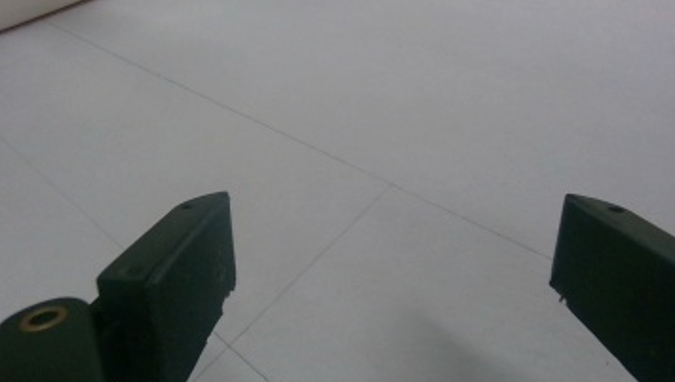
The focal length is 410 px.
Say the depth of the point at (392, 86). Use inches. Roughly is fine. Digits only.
9

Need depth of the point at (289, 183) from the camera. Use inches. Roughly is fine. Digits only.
7

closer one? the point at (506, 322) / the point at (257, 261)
point at (506, 322)

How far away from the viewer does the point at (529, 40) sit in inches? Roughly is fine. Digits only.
10

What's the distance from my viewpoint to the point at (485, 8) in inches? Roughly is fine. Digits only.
12

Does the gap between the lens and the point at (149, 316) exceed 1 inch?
yes

